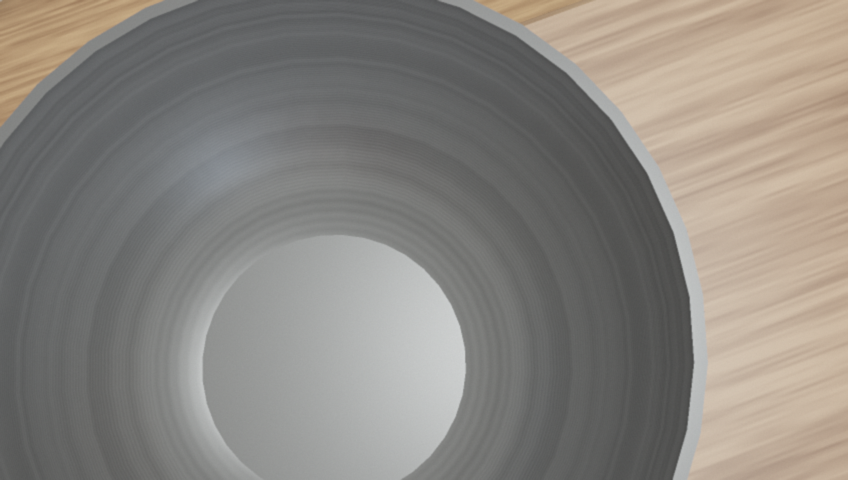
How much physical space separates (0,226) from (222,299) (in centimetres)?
6.7

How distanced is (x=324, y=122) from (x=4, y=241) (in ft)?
0.29

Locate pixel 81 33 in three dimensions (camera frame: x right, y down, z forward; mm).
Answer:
(-332, -200, 1288)

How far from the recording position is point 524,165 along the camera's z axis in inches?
13.42

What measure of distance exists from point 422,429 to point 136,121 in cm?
11.0

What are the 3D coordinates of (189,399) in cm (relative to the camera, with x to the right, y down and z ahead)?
(-6.3, 4.3, 35.6)

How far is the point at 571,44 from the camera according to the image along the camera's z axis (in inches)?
14.82

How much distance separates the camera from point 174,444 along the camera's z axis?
1.154ft

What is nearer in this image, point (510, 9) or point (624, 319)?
point (624, 319)

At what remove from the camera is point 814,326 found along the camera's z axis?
362 millimetres

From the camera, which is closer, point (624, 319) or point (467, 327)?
point (624, 319)

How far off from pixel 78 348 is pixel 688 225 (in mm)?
167

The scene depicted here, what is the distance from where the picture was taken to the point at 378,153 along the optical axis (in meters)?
0.36

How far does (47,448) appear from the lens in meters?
0.33

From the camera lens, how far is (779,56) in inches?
14.77

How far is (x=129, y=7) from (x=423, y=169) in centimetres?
100.0

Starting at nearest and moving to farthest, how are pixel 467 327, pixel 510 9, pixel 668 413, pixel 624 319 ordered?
pixel 668 413
pixel 624 319
pixel 467 327
pixel 510 9

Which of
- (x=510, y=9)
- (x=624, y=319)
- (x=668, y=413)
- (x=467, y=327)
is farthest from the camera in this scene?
(x=510, y=9)

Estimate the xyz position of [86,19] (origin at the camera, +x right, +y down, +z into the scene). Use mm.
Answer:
(-327, -214, 1290)

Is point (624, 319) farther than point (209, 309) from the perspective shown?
No

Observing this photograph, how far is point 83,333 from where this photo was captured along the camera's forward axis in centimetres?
34.3

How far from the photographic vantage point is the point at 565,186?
33.4cm

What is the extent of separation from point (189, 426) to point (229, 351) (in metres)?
0.02
